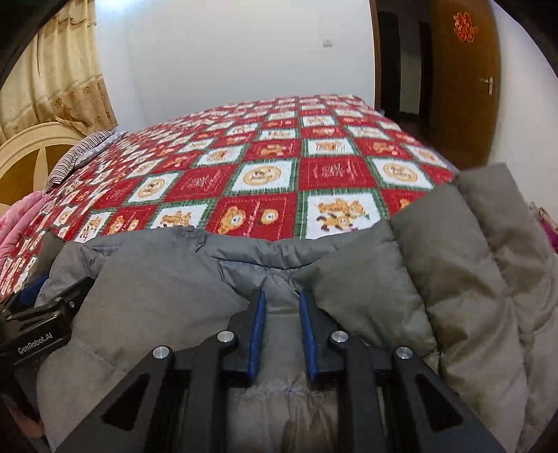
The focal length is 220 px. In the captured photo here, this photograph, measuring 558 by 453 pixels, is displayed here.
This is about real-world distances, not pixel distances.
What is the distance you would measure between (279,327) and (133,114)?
260.4 cm

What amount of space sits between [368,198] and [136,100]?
8.695 feet

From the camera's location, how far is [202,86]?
1584mm

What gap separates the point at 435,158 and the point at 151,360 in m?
0.453

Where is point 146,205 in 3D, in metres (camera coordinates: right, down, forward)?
(-0.196, -0.050, 0.268)

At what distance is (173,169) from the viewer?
343 millimetres

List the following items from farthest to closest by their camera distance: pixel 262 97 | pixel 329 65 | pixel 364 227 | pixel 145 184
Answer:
1. pixel 262 97
2. pixel 329 65
3. pixel 145 184
4. pixel 364 227

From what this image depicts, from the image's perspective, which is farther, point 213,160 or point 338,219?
point 213,160

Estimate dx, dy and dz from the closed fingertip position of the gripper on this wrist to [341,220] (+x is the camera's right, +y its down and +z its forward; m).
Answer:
(0.055, -0.054, 0.063)

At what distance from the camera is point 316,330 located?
7.6cm

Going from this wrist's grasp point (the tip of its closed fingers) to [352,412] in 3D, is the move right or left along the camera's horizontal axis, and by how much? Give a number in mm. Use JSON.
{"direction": "right", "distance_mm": 17}

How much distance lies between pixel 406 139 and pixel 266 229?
38.1cm

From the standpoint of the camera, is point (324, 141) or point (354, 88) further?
point (354, 88)

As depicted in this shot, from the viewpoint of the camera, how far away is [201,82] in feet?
5.111

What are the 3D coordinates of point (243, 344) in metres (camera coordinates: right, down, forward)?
(-0.013, 0.037, 0.069)

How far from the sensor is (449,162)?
63.36 inches

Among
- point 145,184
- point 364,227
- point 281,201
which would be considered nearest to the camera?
point 364,227

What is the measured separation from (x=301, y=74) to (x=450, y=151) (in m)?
1.662

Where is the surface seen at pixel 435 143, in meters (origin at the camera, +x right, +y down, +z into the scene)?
(1.756, -1.105, 1.800)

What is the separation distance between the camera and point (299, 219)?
20.0cm

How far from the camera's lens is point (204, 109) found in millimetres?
1758

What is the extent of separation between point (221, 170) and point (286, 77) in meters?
1.832

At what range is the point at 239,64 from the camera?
1.449 m

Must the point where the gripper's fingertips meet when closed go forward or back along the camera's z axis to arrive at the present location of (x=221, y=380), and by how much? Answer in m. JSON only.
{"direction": "back", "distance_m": 0.075}

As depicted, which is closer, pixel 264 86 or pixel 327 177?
pixel 327 177

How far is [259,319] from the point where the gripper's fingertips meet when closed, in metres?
0.046

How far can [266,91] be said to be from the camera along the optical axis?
163.7cm
